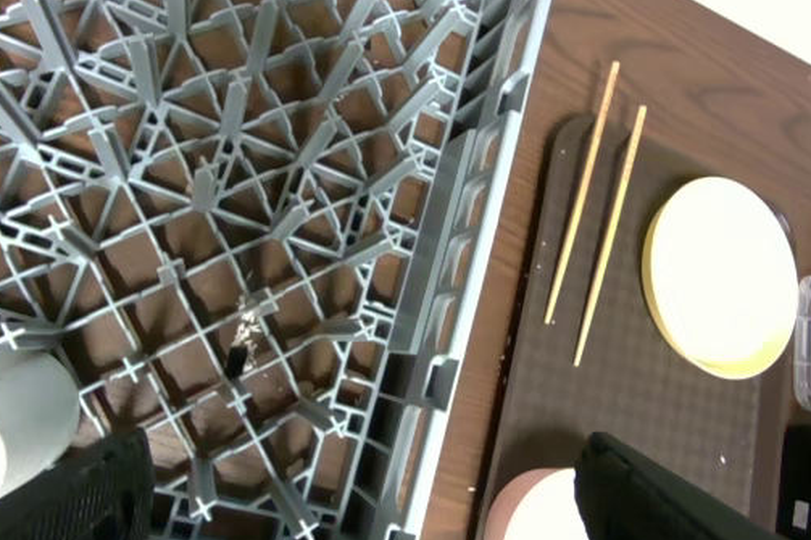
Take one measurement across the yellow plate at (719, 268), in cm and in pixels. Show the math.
Physical size ≈ 18.3 cm
Edge pixels: (719, 178), (719, 376)
Apparent size = 376 - 178 = 198 px
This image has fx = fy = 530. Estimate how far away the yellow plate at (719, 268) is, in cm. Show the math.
Depth = focal length · physical size / apparent size = 530 · 18.3 / 198 = 49.0 cm
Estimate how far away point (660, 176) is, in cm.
48.6
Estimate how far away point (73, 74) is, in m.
0.32
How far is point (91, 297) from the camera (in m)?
0.32
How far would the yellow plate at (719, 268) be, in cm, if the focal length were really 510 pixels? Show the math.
Depth = focal length · physical size / apparent size = 510 · 18.3 / 198 = 47.1 cm
